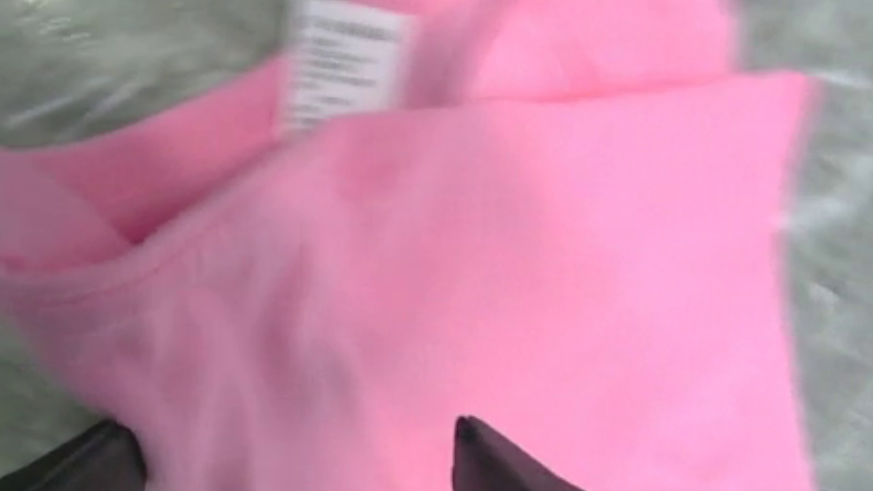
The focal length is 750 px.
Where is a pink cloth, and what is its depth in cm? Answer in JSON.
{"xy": [535, 251], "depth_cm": 23.2}
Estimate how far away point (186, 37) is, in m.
0.18
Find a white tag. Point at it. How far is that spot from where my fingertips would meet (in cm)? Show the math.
Where the fingertips would meet: pixel (298, 430), depth: about 14.9 cm
White tag: pixel (344, 44), depth: about 18.4 cm
Forward = object depth - fingertip depth = 18.4 - 14.9 = 3.5 cm
Right of the fingertips: about 1.0 cm
Down from the fingertips: about -9.1 cm
Straight-line distance = sqrt(forward^2 + right^2 + down^2) = sqrt(3.5^2 + 1.0^2 + (-9.1)^2) = 9.8 cm
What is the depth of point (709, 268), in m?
0.27
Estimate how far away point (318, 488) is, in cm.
23.2
